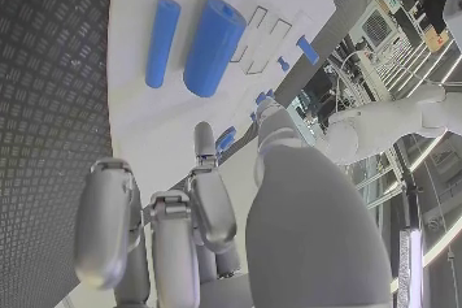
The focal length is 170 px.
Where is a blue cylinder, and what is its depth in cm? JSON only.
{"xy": [219, 26], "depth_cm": 10.3}
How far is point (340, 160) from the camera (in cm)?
40.7
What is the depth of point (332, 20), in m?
0.32
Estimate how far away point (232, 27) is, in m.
0.10
